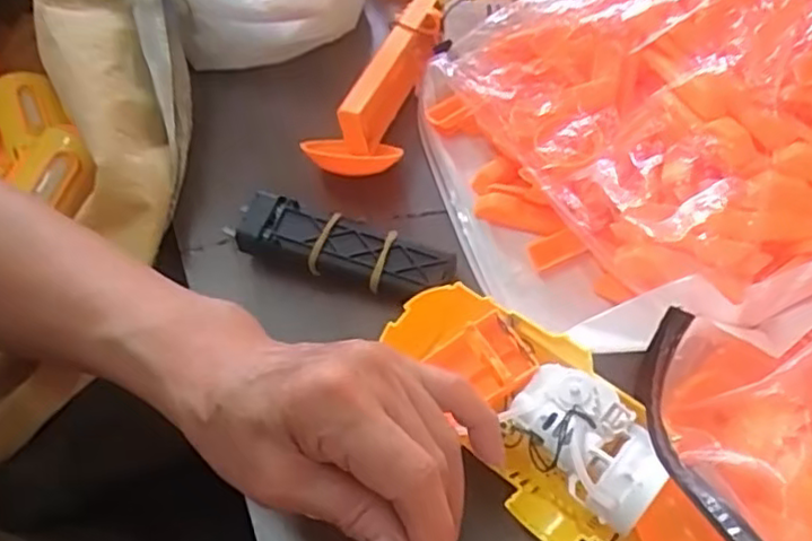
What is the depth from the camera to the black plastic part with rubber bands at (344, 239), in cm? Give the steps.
Edge pixels: (240, 216), (451, 283)
Physical span across the view ≈ 11.4 cm
Span in pixels = √((451 − 240)² + (283 − 216)²) = 221 px
Focal length ≈ 740 px
Distance from the camera = focal length × physical span ÷ span in pixels = 740 × 11.4 ÷ 221 = 38.2 cm
